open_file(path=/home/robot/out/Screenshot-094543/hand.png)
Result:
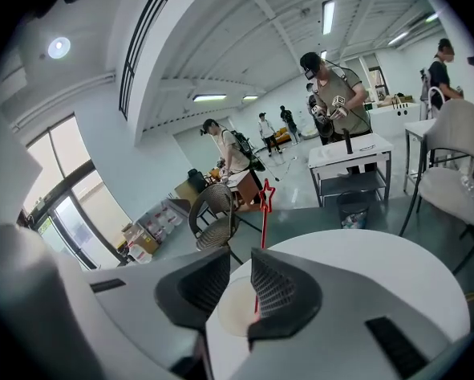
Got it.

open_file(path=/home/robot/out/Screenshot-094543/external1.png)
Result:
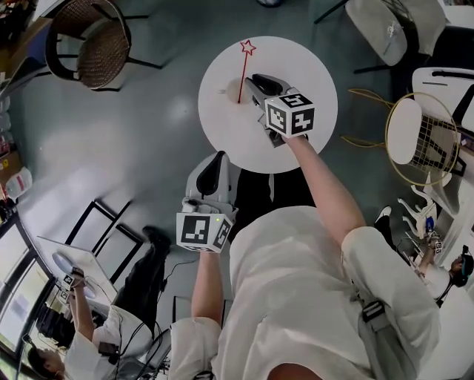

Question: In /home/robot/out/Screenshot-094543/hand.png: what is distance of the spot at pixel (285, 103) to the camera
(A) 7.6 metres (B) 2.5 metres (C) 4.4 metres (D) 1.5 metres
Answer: C

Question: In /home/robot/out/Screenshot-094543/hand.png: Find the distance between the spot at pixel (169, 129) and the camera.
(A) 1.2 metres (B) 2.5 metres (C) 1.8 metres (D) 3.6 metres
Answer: D

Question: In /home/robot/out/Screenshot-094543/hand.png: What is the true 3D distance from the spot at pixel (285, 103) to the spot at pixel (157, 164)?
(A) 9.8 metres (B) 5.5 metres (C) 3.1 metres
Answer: B

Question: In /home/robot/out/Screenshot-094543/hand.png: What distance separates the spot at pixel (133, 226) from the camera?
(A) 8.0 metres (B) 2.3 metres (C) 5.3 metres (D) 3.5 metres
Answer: B

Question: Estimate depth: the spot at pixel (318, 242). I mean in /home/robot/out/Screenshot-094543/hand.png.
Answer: 0.2 metres

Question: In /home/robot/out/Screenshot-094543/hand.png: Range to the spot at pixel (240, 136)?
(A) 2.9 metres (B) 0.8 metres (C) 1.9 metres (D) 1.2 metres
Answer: C

